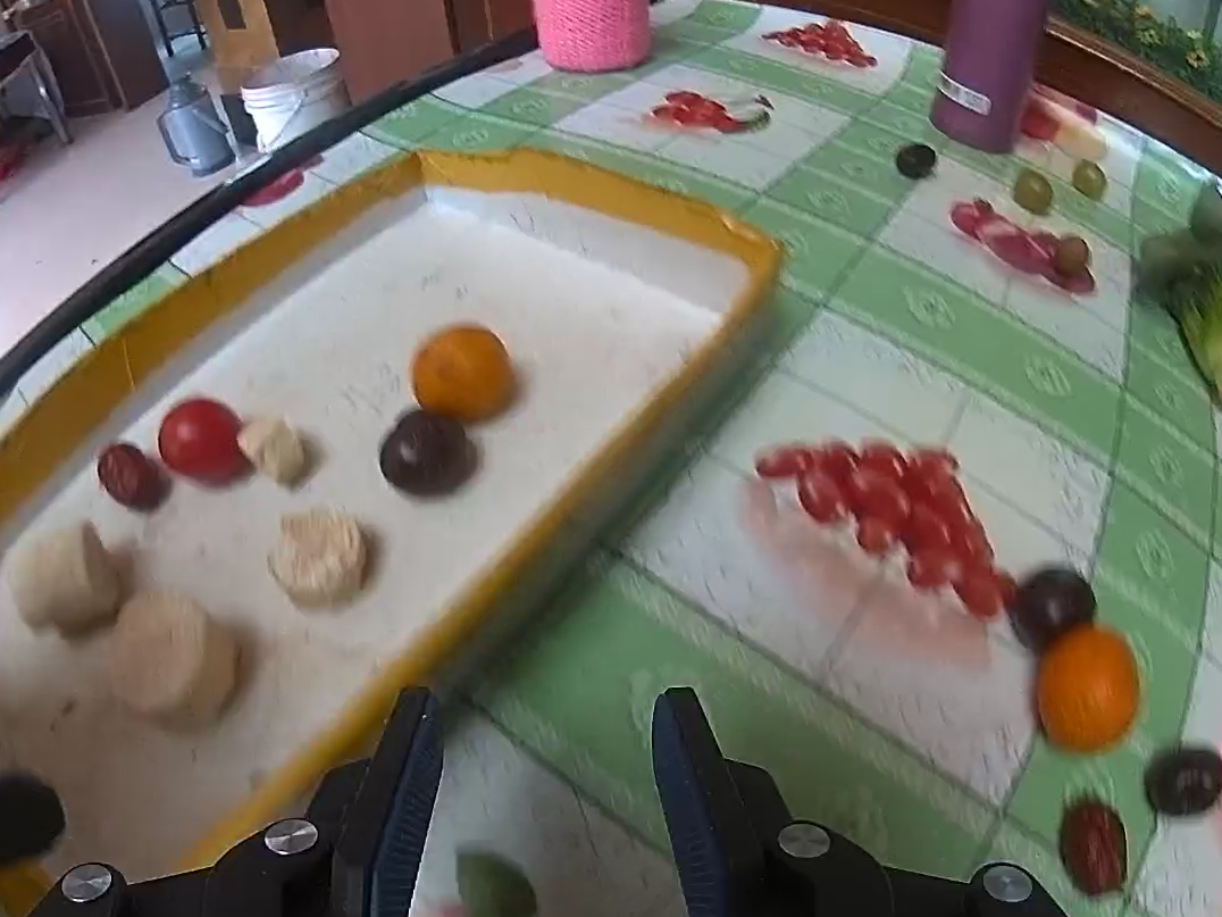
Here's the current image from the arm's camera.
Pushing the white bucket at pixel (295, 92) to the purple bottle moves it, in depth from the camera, closer
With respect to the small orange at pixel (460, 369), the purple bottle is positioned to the right in the frame.
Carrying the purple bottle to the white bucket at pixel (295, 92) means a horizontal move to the left in the frame.
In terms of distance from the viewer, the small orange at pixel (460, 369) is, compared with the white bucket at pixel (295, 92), closer.
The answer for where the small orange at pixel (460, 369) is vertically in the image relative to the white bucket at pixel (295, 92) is down.
